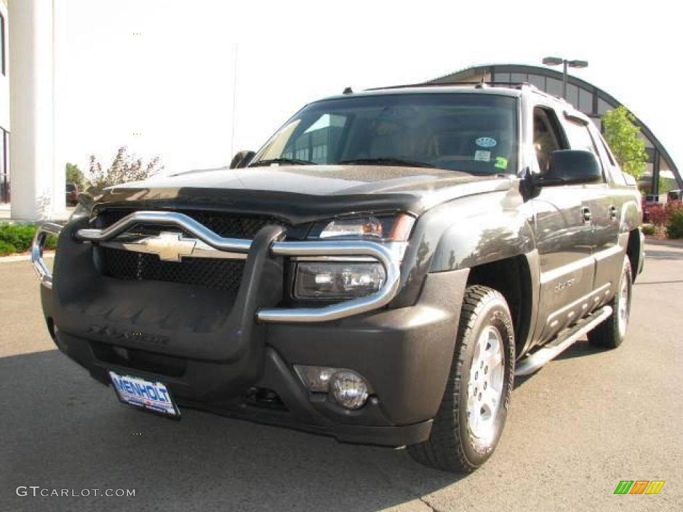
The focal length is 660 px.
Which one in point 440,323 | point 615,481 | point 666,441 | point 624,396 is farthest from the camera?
point 624,396

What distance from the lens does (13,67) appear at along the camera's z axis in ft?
51.4

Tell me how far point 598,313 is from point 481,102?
86.5 inches

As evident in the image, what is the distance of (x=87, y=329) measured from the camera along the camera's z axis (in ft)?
9.32

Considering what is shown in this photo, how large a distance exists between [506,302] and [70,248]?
86.9 inches

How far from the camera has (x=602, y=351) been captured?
5.88 m

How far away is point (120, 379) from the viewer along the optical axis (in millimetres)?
2928

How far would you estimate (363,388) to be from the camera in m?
2.59

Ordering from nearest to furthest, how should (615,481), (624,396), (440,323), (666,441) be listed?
(440,323)
(615,481)
(666,441)
(624,396)

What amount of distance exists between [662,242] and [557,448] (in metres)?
21.4

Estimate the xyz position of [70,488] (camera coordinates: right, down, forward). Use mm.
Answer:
(-1181, 1012, 2889)

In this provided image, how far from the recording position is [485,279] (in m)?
3.51

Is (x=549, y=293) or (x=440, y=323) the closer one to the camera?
(x=440, y=323)

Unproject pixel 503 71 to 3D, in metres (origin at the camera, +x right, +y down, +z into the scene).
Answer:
(16.08, -18.33, 65.94)

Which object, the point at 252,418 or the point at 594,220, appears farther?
the point at 594,220

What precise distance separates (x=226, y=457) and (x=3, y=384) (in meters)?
1.92

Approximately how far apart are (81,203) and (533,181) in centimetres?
242

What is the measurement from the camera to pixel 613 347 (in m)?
5.92

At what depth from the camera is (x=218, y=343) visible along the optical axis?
8.25 ft

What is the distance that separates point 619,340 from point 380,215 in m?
4.17

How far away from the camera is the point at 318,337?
98.3 inches

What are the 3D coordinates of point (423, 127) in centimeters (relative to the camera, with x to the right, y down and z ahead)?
(50, -78, 402)

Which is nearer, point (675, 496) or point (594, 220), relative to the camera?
point (675, 496)
